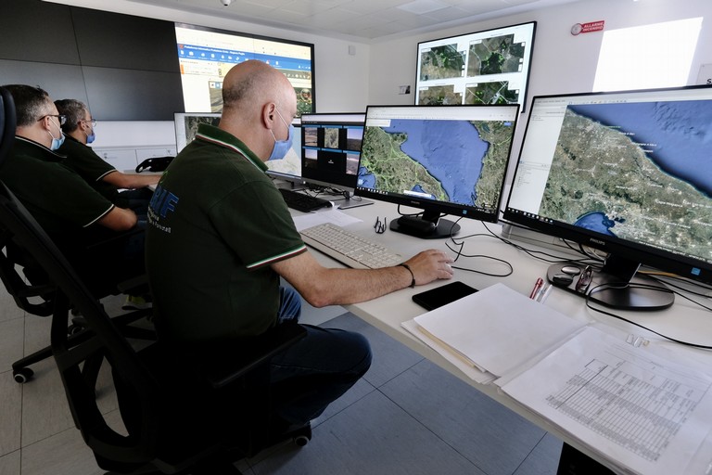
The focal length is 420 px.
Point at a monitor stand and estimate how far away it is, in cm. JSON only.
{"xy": [614, 285], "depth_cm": 79.5}
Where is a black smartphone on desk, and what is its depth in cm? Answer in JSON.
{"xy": [442, 295], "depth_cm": 76.4}
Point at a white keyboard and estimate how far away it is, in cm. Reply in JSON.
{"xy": [349, 247], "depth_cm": 97.1}
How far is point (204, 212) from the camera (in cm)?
70.3
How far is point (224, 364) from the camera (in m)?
0.65
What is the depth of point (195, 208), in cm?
70.5
